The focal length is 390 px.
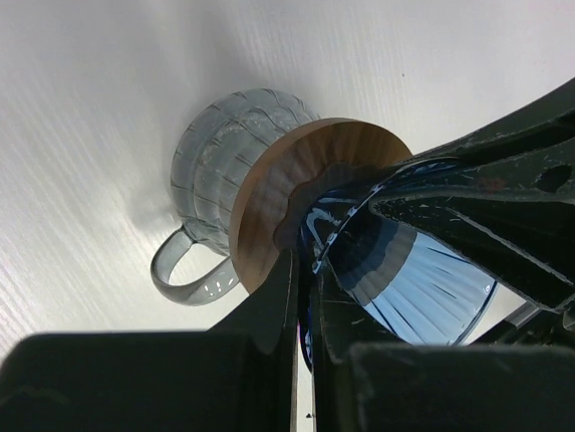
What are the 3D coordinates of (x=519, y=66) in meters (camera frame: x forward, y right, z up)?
(0.343, 0.210, 0.135)

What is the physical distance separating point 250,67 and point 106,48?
7.9cm

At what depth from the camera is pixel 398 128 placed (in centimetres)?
30.6

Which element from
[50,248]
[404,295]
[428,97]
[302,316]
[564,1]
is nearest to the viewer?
[302,316]

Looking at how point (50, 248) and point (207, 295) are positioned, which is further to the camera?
point (50, 248)

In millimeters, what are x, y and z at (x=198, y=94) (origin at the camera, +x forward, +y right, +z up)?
(231, -52, 71)

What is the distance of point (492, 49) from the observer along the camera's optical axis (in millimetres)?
321

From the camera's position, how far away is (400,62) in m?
0.29

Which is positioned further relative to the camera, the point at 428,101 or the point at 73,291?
the point at 428,101

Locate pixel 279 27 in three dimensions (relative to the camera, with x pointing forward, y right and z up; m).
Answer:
(0.238, -0.005, 0.115)

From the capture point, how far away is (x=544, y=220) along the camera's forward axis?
4.80 inches

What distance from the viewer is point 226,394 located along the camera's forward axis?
3.3 centimetres

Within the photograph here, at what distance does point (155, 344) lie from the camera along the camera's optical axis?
0.112 feet

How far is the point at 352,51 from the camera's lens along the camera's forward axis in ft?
0.87

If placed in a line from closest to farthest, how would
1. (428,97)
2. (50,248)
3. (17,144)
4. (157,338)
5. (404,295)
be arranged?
(157,338) < (404,295) < (17,144) < (50,248) < (428,97)

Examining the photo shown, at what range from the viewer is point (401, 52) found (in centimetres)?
28.3

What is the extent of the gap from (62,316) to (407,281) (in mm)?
205

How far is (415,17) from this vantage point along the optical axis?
0.28 m

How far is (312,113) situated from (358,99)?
0.131 ft

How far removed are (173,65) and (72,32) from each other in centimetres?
4.9

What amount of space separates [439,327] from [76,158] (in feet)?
0.67

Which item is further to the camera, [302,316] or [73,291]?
[73,291]

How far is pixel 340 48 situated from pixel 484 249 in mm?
178
